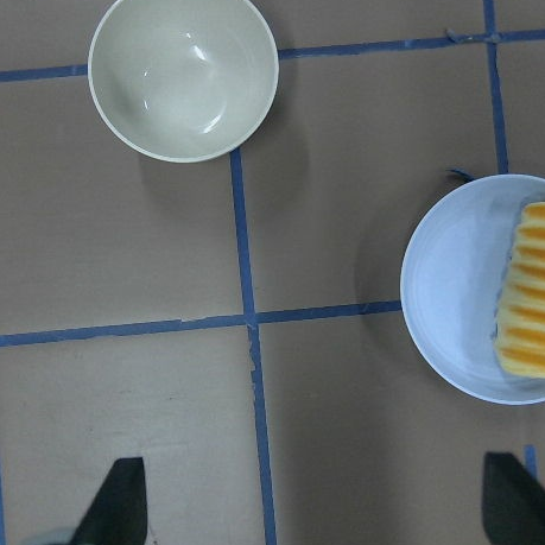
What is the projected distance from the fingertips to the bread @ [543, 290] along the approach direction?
Something like 12.1 inches.
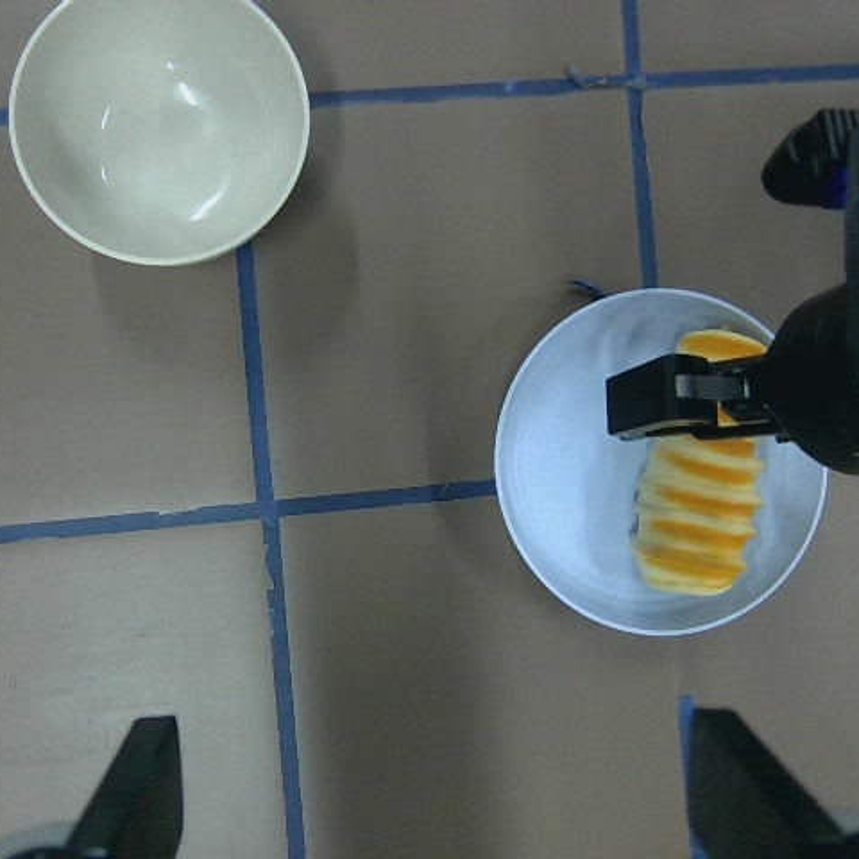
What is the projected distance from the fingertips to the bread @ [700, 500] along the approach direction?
Something like 12.0 inches.
